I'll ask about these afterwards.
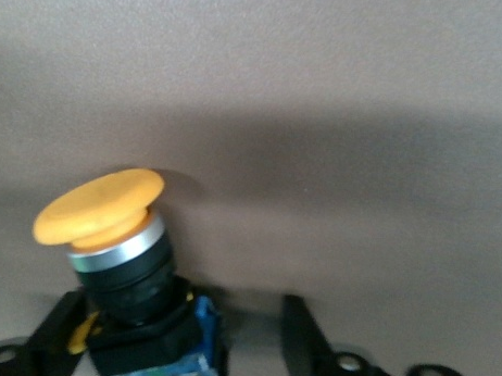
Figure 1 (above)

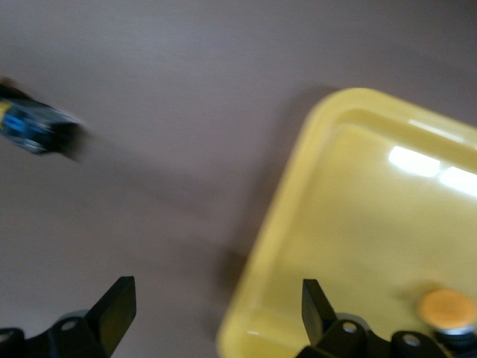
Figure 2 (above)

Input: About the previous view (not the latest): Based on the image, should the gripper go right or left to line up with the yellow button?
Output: left
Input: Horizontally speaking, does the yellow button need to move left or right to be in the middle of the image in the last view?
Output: left
